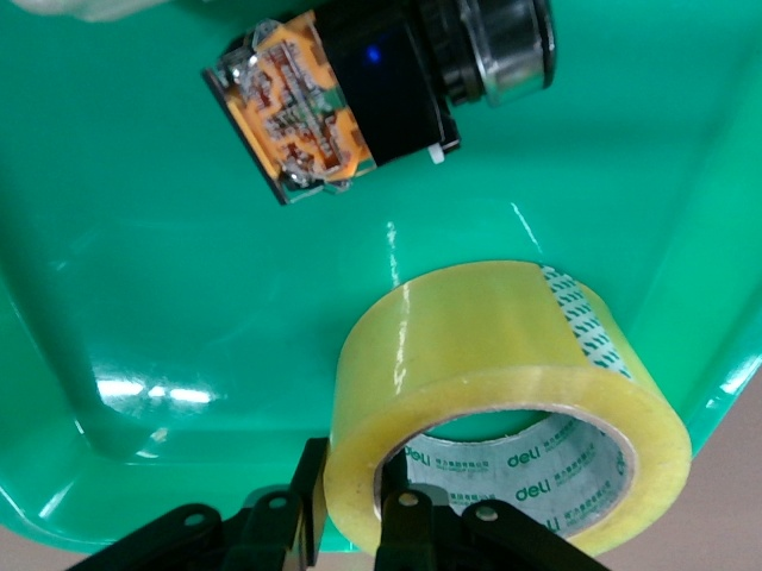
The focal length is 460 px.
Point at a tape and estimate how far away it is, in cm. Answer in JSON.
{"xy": [467, 339], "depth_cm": 12.2}
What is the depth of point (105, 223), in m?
0.135
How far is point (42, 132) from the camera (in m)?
0.119
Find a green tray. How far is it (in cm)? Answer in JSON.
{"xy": [179, 309], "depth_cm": 15.5}
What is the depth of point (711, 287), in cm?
14.1
